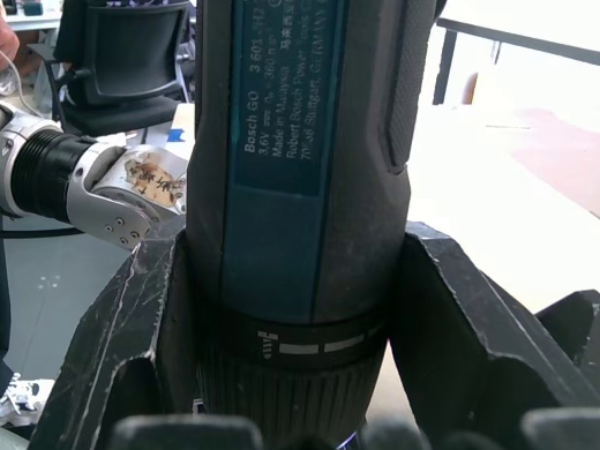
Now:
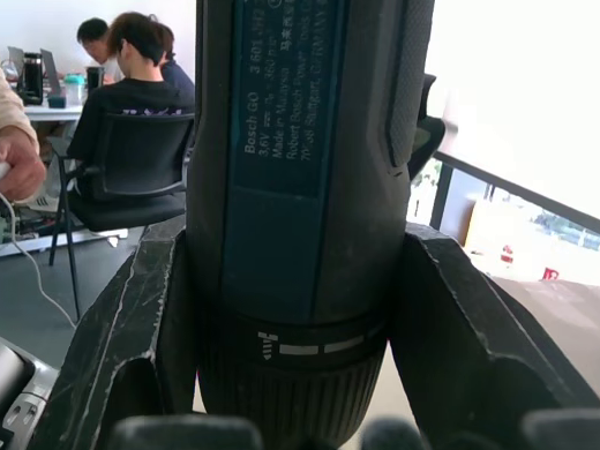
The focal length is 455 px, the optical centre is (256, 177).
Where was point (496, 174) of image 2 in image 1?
[505, 31]
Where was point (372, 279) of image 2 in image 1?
on the gripper
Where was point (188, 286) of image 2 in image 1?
on the gripper
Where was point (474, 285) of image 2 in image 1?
on the gripper
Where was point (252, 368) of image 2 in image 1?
on the gripper
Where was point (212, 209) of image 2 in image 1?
on the gripper
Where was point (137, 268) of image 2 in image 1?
on the gripper
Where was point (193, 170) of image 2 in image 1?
on the gripper
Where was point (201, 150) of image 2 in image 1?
on the gripper
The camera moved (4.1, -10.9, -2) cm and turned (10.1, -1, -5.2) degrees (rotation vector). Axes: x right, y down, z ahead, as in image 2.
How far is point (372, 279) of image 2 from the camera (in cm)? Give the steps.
In image 1: it moves with the camera, so can't triangulate
Depth by eye ≈ 7.2 cm
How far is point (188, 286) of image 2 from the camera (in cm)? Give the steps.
In image 1: it moves with the camera, so can't triangulate
Depth by eye ≈ 8.1 cm
